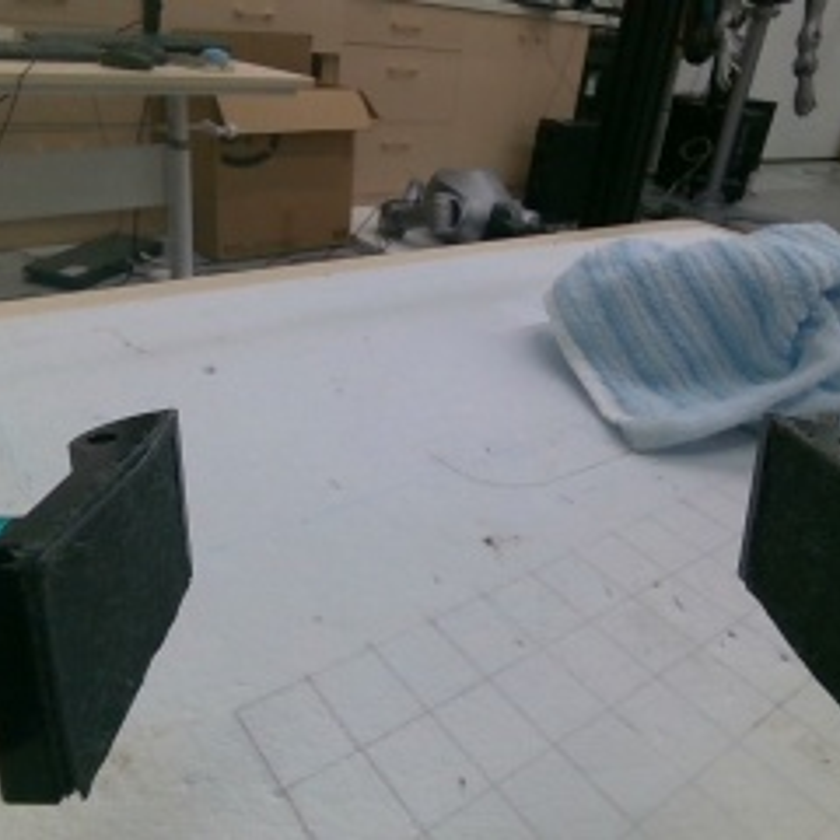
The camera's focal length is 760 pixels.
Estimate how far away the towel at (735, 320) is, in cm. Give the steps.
Actual size: about 7.9 cm
Opposite edges: (733, 240), (738, 426)
Size in pixels = sqrt((738 - 733)^2 + (426 - 240)^2) = 186 px
Distance from the camera = focal length * actual size / size in pixels = 760 * 7.9 / 186 = 32.3 cm
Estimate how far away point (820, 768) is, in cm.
17.6
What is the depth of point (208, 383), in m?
0.321
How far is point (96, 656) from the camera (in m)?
0.075
